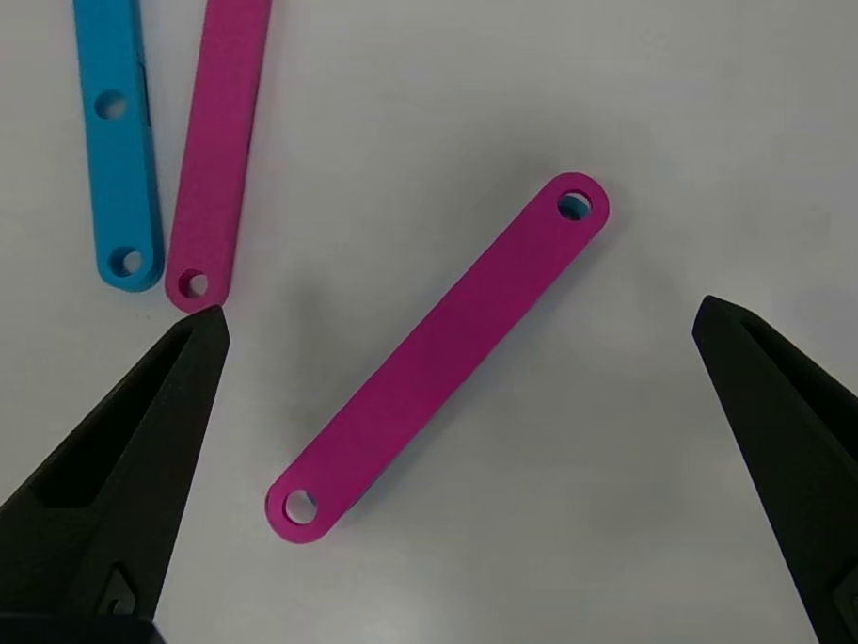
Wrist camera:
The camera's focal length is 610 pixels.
- The pink strip at x=394, y=403 width, in cm?
- About 1.9 centimeters
- What is the real-world size of the pink strip at x=394, y=403 at its longest, in cm?
- About 13.0 centimeters
